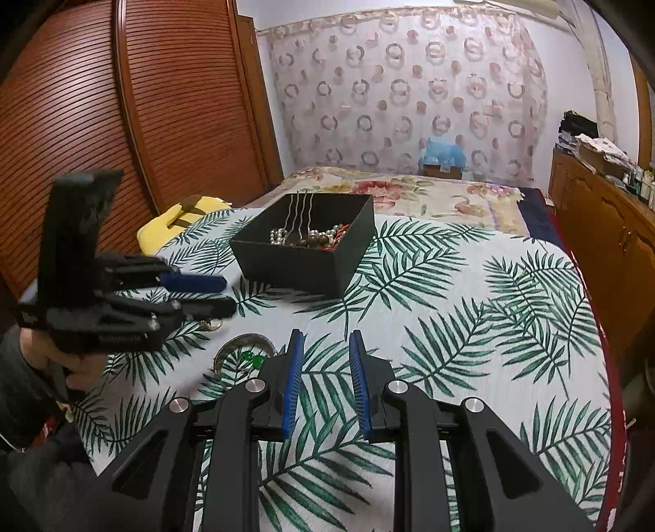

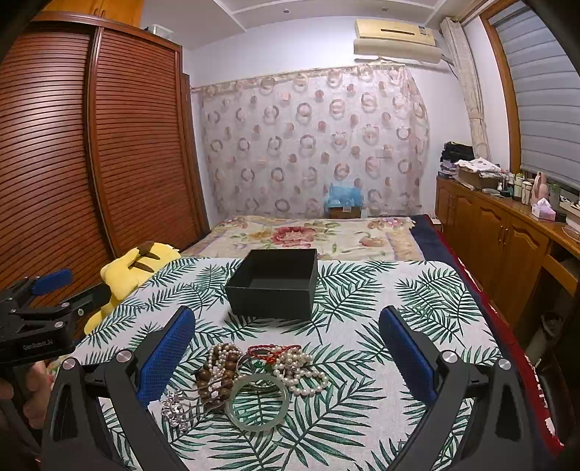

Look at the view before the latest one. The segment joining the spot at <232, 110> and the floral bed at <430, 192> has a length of 43.1 inches.
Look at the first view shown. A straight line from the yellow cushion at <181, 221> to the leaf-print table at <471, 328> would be 32.0 inches long.
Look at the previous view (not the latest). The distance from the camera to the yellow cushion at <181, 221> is 27.6 inches.
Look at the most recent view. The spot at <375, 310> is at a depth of 12.5 inches.
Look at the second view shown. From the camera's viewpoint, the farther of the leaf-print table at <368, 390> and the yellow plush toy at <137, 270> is the yellow plush toy.
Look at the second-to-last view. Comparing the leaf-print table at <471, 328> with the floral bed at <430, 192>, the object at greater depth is the floral bed.
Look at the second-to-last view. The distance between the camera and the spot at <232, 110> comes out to 41.1 inches.
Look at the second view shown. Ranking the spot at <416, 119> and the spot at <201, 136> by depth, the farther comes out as the spot at <201, 136>.
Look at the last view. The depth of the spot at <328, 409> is 7.2 inches.
